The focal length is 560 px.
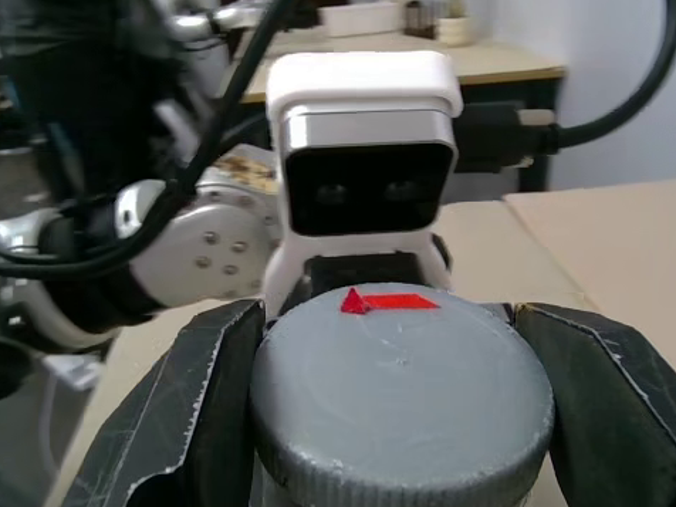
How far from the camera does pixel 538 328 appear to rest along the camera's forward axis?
9.3cm

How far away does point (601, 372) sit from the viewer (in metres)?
0.071

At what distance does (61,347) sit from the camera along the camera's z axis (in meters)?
0.260

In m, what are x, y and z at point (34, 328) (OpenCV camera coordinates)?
(-0.135, 0.034, 0.249)

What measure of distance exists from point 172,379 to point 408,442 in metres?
0.032

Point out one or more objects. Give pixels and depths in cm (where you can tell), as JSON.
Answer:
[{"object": "person", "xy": [73, 16]}, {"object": "grey lid", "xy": [398, 384], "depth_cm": 8.4}]

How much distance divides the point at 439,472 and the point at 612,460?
2.2 centimetres

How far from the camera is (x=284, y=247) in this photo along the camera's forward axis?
0.171 metres

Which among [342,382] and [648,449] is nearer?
[648,449]

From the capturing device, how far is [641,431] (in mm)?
63

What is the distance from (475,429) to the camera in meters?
0.077

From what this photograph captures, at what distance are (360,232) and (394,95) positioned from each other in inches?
1.60

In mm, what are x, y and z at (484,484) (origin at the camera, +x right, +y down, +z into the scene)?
(19, 30, 71)

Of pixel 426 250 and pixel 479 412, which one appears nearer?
pixel 479 412

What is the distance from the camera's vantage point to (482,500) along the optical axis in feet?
0.233

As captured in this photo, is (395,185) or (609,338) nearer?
(609,338)

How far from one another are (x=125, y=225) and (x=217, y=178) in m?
0.049

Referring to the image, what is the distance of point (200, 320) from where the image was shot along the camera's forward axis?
83mm
